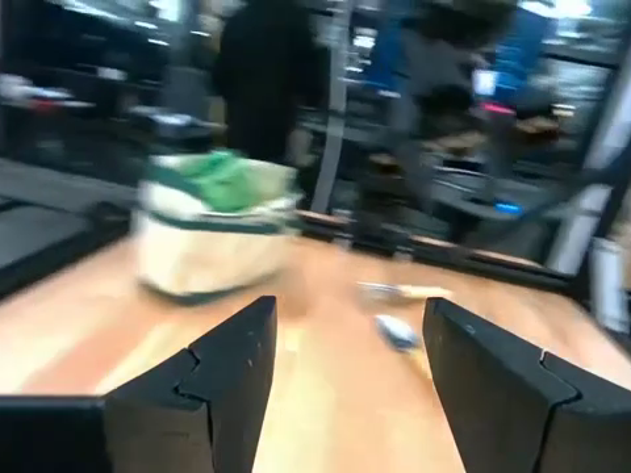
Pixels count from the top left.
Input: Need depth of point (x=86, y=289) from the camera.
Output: It's 46.0 centimetres away.
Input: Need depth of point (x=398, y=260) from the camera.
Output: It's 76.2 centimetres away.
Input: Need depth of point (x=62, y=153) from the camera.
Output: It's 335.2 centimetres away.
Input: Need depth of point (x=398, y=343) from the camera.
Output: It's 48.6 centimetres away.
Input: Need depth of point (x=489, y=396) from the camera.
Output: It's 7.4 centimetres away.
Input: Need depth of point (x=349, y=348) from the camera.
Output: It's 45.7 centimetres away.
